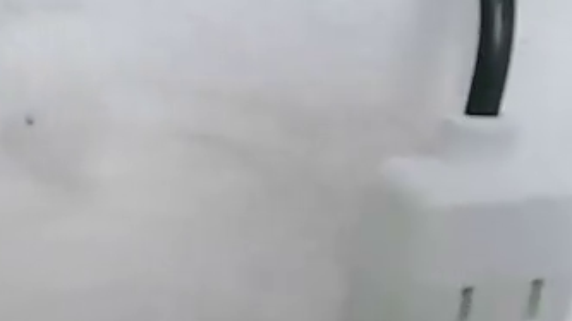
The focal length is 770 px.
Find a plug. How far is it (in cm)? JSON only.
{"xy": [468, 237], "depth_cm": 12.2}
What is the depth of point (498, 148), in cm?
12.4
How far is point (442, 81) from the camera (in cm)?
12.1
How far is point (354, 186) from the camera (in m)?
0.13
